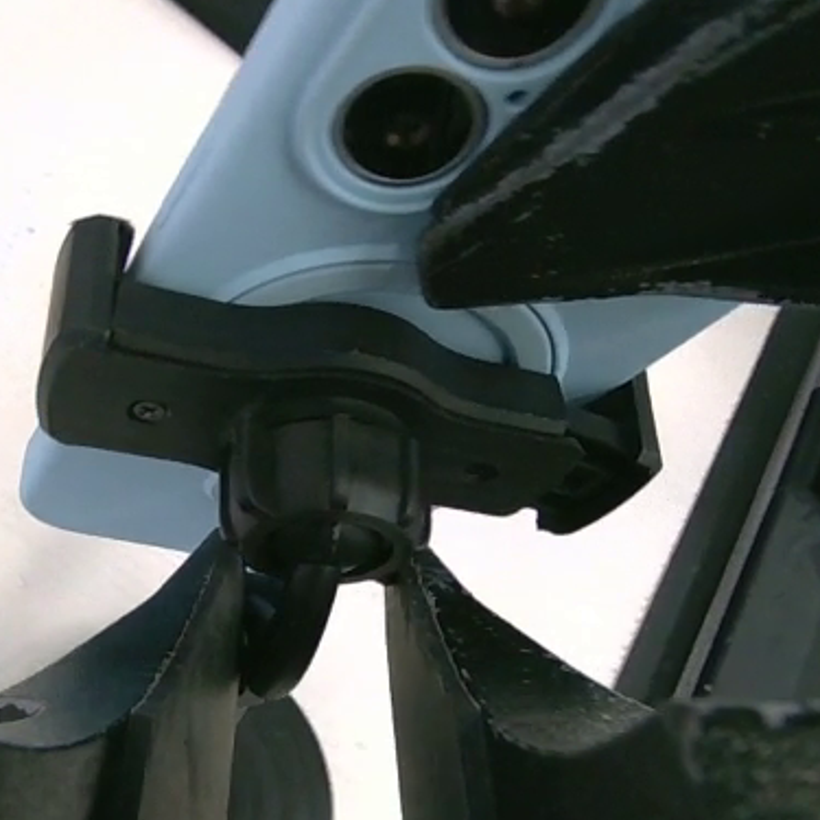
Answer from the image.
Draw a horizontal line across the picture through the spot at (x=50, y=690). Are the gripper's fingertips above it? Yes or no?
yes
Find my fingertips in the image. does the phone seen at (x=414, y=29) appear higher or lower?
higher
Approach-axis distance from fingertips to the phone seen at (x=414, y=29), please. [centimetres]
0.6
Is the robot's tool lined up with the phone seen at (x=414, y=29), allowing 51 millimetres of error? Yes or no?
no
